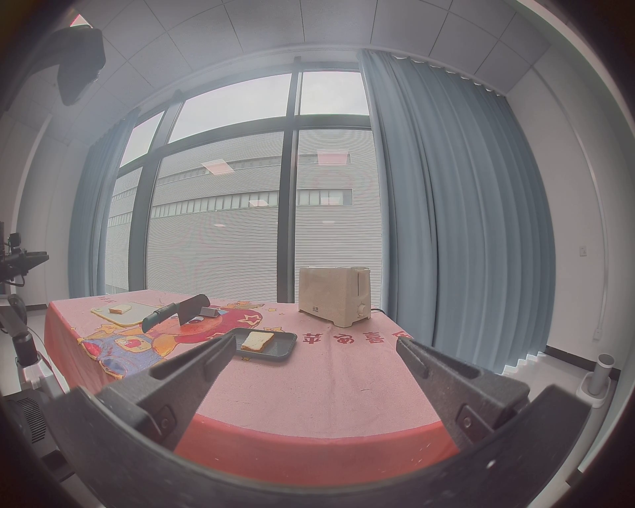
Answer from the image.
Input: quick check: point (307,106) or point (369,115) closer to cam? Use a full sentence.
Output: Depth-wise, of point (307,106) and point (369,115), the nearer is point (369,115).
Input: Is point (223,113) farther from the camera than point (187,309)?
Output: Yes.
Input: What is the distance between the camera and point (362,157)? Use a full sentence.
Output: The z-distance from the camera to point (362,157) is 106.0 centimetres.
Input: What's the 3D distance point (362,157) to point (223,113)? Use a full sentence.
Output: Measured point to point, point (362,157) and point (223,113) are 134.7 centimetres apart.
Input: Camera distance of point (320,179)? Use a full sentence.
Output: From the lens, point (320,179) is about 107.8 centimetres away.
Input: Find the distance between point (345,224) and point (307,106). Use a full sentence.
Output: The 3D distance between point (345,224) and point (307,106) comes to 104.2 centimetres.
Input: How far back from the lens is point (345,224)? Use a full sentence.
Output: From where the picture was taken, point (345,224) is about 105.1 centimetres away.
